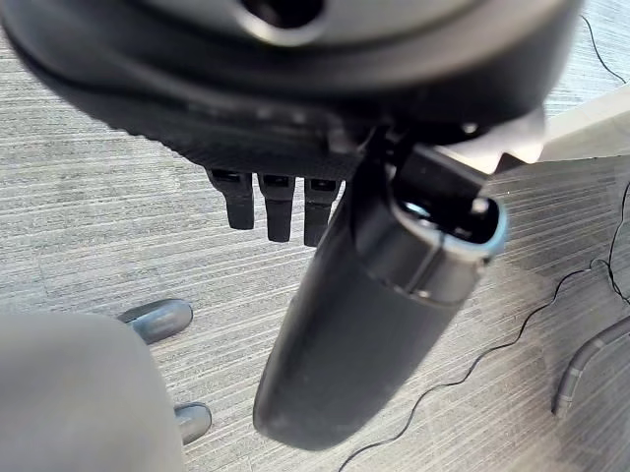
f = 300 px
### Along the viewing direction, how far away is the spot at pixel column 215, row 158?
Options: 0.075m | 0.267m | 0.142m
0.075m

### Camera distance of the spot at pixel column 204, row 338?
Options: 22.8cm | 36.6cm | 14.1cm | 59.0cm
59.0cm

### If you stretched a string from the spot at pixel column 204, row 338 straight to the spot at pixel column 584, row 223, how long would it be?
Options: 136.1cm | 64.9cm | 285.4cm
136.1cm

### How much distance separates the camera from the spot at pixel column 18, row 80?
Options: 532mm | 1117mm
532mm

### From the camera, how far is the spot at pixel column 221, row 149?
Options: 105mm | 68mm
68mm

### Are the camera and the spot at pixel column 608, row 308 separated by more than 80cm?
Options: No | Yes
Yes

